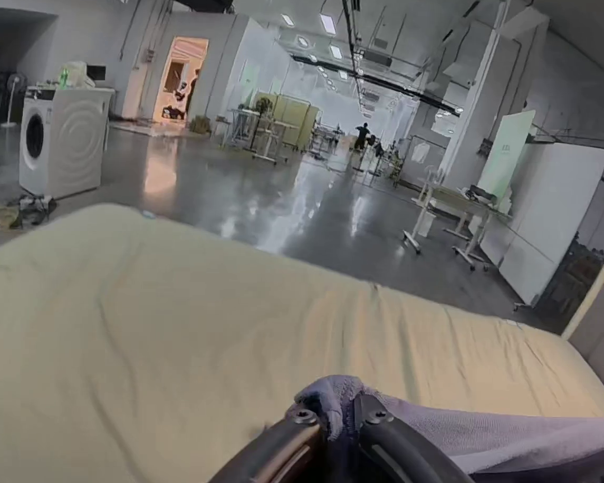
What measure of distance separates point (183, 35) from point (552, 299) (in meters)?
8.25

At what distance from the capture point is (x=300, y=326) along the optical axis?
648 millimetres

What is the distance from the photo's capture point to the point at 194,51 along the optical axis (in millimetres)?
5863

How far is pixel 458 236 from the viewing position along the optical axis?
4282mm

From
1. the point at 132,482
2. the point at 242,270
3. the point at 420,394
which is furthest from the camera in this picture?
the point at 242,270

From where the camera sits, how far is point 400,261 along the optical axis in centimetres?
263.3

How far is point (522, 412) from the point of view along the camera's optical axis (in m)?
0.50

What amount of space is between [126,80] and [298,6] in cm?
415.7

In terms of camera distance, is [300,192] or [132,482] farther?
[300,192]

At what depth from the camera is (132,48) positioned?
5285 millimetres

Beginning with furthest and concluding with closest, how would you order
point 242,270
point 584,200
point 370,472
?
1. point 584,200
2. point 242,270
3. point 370,472

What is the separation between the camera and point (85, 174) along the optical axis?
2033 millimetres

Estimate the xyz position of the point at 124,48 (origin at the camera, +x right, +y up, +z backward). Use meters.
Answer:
(-4.170, 4.412, -5.268)

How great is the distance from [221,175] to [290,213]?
1.30 metres

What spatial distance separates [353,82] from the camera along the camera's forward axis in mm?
6369

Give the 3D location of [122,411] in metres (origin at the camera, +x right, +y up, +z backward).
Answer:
(-0.268, -0.233, -0.340)

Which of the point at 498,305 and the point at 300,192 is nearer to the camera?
the point at 498,305

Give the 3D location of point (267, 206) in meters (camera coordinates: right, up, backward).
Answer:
(-0.363, 0.364, -3.103)

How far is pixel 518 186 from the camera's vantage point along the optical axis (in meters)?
3.22

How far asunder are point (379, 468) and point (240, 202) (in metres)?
3.04

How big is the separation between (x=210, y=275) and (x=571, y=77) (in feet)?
27.49

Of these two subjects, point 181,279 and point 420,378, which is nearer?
point 420,378

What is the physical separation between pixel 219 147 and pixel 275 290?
17.180 feet
